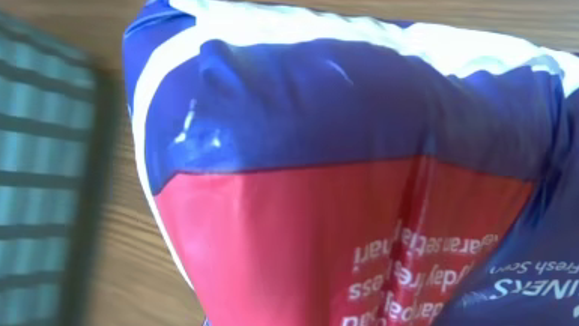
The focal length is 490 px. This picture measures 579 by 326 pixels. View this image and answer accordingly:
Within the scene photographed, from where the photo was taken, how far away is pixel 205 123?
0.185 feet

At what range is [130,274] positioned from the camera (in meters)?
0.397

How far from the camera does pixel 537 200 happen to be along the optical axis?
0.076m

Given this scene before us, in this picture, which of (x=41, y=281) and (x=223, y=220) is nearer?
(x=223, y=220)

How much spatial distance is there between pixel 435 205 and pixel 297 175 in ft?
0.061

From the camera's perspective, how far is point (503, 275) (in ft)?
0.277

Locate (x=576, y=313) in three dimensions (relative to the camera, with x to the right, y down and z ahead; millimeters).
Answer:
(56, 29, 92)

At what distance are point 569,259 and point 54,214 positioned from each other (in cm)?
35.7

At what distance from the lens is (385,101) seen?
58 millimetres

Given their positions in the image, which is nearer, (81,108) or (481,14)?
(481,14)

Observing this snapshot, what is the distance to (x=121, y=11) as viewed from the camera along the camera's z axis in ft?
1.445

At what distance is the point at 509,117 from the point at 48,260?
1.217ft

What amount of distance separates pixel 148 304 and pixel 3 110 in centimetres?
17.4

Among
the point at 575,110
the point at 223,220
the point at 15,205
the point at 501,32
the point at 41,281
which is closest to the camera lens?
the point at 223,220

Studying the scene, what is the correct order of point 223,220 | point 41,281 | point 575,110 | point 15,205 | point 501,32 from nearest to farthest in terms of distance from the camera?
point 223,220 → point 575,110 → point 501,32 → point 15,205 → point 41,281

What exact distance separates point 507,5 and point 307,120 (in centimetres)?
25.7

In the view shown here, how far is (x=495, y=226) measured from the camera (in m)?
0.067

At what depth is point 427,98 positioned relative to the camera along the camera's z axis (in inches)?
2.40

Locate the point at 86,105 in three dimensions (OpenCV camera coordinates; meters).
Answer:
(-0.154, -0.043, 0.377)

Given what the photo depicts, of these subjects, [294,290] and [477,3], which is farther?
[477,3]

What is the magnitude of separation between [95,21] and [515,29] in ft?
1.185

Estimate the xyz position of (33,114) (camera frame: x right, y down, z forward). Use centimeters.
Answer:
(-17.3, -3.2, 33.8)

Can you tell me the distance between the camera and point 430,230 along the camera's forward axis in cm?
6.0
